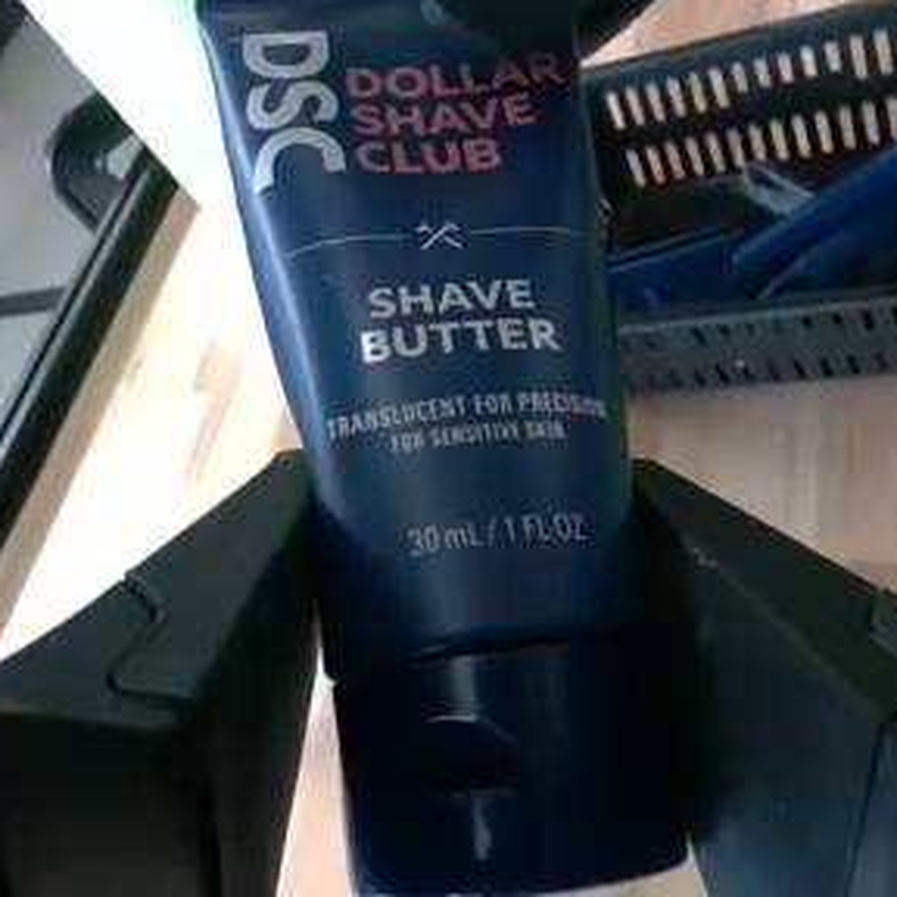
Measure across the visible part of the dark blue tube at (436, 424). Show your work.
True size ≈ 3.0 cm
Endpoints: (306, 448), (619, 391)
Size in pixels = √((619 - 306)² + (448 - 391)²) = 318 px
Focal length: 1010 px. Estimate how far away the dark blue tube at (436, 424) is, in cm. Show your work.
Depth = focal length × true size / size in pixels = 1010 × 3.0 / 318 = 9.5 cm
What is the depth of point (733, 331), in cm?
26.8
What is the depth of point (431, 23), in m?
0.098
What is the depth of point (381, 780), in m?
0.089
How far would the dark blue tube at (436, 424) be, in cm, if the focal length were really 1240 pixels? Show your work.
Depth = focal length × true size / size in pixels = 1240 × 3.0 / 318 = 11.7 cm
